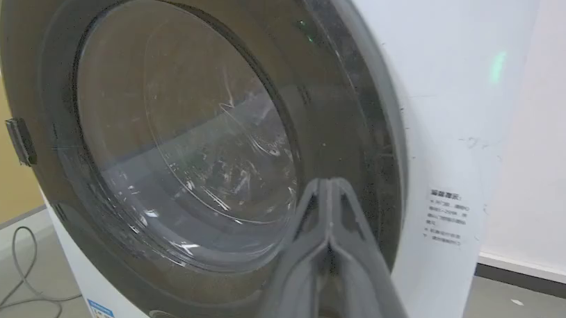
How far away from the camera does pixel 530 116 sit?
617 millimetres

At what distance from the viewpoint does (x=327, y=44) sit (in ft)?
0.68

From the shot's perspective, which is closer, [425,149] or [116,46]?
[425,149]

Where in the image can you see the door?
(179,131)

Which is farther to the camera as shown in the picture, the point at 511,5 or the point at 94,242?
the point at 94,242

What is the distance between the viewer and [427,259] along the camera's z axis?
10.79 inches

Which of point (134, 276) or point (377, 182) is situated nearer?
point (377, 182)

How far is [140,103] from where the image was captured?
43.1cm

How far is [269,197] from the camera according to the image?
0.39m

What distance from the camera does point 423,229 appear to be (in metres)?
0.27

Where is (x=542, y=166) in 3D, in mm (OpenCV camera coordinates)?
(528, 15, 638)

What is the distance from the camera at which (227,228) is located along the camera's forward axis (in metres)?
0.44

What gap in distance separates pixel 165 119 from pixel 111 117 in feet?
0.23

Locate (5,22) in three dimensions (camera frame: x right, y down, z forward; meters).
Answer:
(-0.289, -0.143, 0.384)

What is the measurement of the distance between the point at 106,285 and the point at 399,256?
0.50 meters

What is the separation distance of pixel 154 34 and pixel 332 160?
24.4 cm

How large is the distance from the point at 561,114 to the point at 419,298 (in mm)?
543

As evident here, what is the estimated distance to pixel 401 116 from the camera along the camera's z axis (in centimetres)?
24.2
